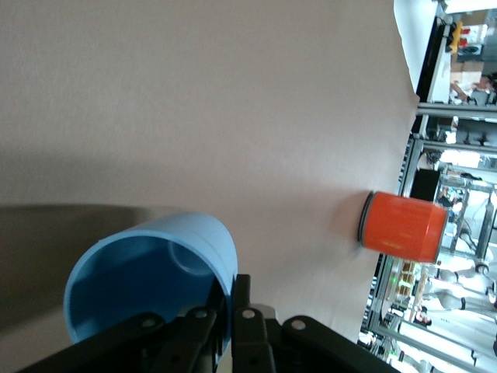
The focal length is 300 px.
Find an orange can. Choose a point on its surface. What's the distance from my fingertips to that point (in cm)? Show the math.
Where the fingertips would meet: pixel (232, 303), depth ≈ 16.4 cm
Orange can: pixel (401, 227), depth ≈ 83.0 cm
Ahead = object depth − fingertip depth = 83.0 − 16.4 = 66.6 cm
Right of the fingertips ≈ 42.7 cm
Down from the fingertips ≈ 4.2 cm
Distance = √(ahead² + right² + down²) = √(66.6² + 42.7² + 4.2²) = 79.2 cm
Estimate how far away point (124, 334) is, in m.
0.10
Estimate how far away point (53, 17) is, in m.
0.16
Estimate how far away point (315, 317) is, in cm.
70.9
